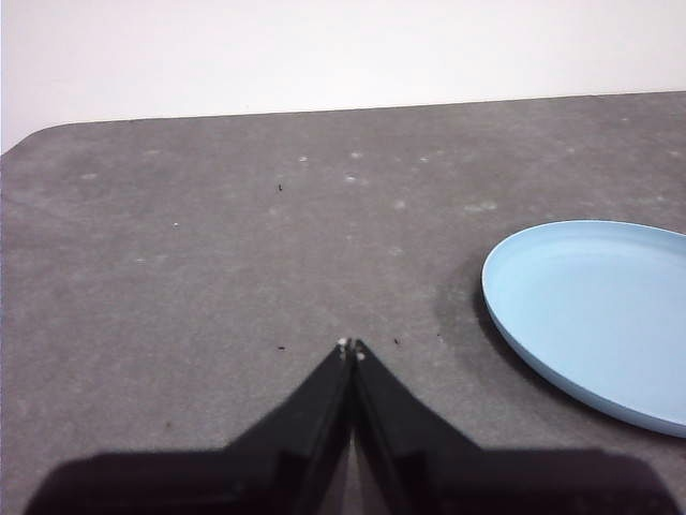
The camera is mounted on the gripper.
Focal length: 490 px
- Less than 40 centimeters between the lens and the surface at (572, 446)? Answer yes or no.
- yes
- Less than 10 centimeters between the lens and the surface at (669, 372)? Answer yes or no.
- no
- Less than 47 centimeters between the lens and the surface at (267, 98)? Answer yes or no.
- no
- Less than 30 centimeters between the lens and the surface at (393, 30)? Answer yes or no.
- no
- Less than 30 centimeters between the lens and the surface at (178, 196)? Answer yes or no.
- no
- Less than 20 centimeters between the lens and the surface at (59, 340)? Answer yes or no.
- no
